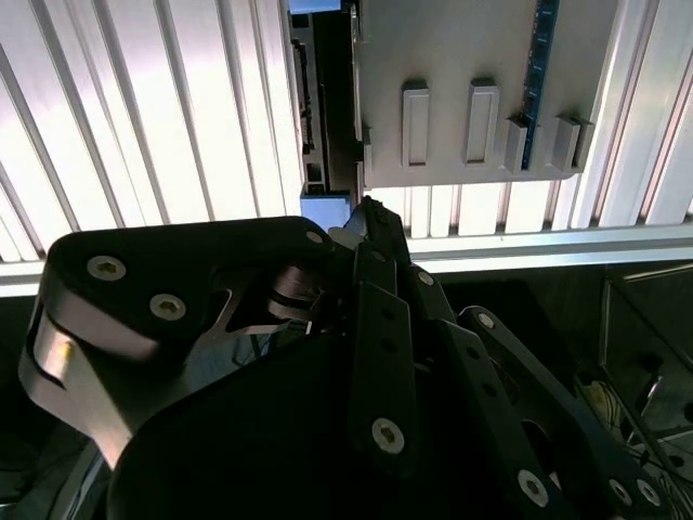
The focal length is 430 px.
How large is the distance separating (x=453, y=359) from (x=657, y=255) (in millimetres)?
384

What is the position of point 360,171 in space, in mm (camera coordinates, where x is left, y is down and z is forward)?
(-6, -35, 174)

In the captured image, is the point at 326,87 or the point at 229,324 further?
the point at 326,87

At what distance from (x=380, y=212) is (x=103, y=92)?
0.858 feet

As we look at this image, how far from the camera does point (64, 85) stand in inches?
11.81

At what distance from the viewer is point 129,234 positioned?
0.09 metres

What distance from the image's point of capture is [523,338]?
3.846 feet

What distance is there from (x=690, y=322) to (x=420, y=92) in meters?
1.50

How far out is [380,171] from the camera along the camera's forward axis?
32.6 cm

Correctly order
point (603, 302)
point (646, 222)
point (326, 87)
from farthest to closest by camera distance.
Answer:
point (603, 302) → point (646, 222) → point (326, 87)

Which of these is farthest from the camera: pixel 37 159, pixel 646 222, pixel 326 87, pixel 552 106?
pixel 646 222

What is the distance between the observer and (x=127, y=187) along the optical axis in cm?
34.1

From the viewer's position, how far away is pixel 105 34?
28.3cm

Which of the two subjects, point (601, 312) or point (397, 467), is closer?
point (397, 467)

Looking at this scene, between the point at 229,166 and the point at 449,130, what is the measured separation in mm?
168

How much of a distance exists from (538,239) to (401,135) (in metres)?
0.16

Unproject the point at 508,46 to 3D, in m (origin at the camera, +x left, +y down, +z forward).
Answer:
(-0.107, -0.138, 0.278)

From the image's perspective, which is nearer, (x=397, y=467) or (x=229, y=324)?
(x=397, y=467)

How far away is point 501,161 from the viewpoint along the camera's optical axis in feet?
1.05

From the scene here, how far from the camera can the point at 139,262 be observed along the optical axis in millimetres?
81

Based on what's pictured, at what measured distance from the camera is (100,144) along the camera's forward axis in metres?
0.32

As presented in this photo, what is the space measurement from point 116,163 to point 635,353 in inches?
61.85

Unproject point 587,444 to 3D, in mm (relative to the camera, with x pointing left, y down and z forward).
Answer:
(-49, 38, 86)
